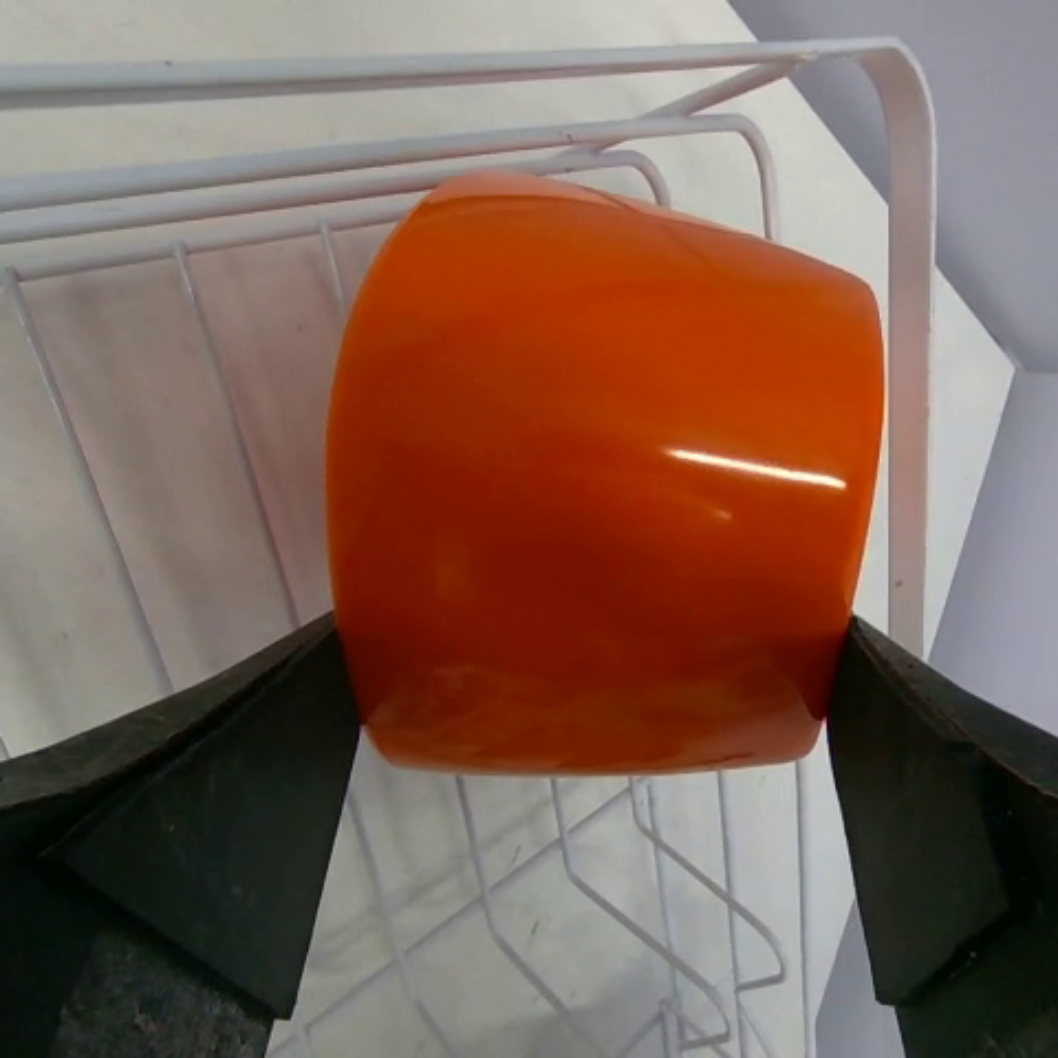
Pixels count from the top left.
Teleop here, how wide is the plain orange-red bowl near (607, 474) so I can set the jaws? Maybe 0.078 m.
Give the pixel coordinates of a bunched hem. This image doesn't seem to have a bunched hem in it.
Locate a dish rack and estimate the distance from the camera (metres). (904, 331), 0.193 m
